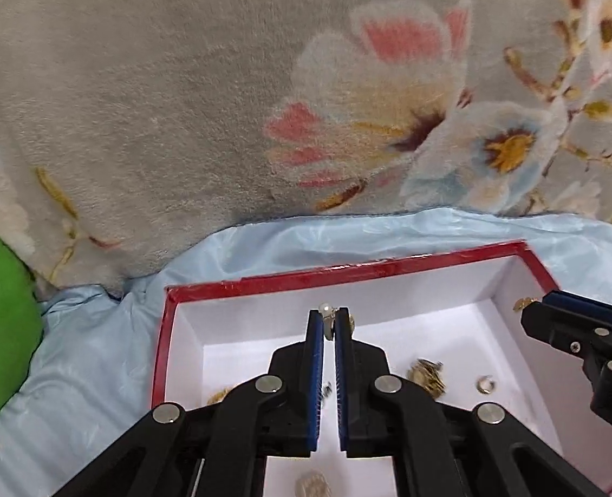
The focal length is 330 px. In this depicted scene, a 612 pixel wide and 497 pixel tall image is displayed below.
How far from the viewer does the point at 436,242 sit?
340 millimetres

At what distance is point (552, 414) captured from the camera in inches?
8.69

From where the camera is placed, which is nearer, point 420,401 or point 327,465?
point 420,401

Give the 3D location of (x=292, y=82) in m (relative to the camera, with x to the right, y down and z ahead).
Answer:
(-0.011, -0.124, 0.229)

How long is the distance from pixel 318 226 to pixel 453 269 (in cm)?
14.3

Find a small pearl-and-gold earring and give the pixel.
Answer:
(327,312)

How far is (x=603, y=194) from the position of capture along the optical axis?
37.5cm

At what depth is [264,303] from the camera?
0.898 ft

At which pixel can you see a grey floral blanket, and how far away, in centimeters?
(274, 70), 21.8 centimeters

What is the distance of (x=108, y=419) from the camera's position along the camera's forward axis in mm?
244

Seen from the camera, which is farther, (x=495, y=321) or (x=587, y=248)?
(x=587, y=248)

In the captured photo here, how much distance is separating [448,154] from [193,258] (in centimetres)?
28.6

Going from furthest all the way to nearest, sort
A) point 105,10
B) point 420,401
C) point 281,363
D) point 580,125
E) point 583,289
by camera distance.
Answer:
point 583,289 → point 580,125 → point 105,10 → point 281,363 → point 420,401

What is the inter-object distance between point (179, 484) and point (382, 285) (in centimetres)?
24.2

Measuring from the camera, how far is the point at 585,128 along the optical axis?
0.29 m

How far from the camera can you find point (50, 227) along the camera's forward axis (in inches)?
11.09

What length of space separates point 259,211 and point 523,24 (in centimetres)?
31.5

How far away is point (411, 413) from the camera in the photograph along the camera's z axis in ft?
0.22

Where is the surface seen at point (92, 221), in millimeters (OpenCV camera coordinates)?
(-219, -25, 290)

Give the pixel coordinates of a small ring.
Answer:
(486, 385)
